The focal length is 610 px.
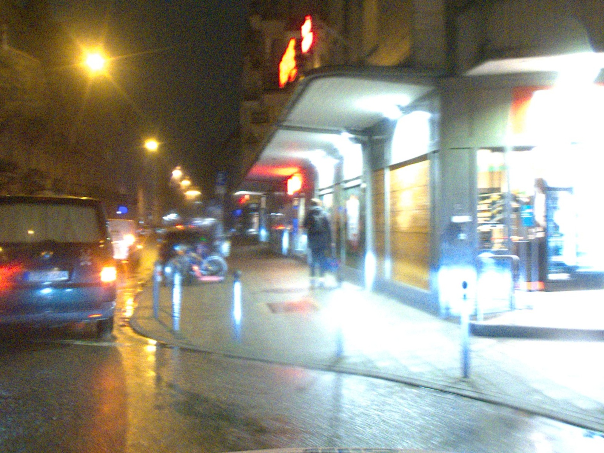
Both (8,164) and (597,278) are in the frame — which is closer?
(597,278)

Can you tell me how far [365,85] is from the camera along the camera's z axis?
941cm

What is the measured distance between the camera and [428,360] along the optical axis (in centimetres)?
692

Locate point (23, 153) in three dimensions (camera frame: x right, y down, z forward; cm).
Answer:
(-1931, -488, 4292)

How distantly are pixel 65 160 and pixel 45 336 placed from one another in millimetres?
50277

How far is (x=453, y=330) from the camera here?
8.61 metres

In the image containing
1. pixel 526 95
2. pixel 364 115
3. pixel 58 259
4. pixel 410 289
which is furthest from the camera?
pixel 364 115

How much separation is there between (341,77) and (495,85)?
227cm

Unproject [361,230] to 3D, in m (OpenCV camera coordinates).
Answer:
(1.40, 0.09, 14.31)

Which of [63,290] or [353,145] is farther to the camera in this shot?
[353,145]

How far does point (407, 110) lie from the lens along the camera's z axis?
34.7 ft

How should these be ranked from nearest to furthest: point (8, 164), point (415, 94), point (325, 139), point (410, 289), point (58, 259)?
1. point (58, 259)
2. point (415, 94)
3. point (410, 289)
4. point (325, 139)
5. point (8, 164)

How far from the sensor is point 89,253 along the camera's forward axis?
8026 millimetres

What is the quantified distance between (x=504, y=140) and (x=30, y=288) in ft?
22.1

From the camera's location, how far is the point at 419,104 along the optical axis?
989 centimetres

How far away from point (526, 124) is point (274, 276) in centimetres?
1061

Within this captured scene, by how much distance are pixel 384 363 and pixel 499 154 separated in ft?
12.4

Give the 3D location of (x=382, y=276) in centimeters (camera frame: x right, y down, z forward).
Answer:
(167, 100, 1256)

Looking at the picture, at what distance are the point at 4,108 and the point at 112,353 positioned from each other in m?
33.8

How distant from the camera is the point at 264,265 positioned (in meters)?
23.2

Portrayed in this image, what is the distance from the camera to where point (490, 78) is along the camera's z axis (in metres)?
8.85

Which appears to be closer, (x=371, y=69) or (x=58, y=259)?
(x=58, y=259)

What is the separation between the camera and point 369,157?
13130mm
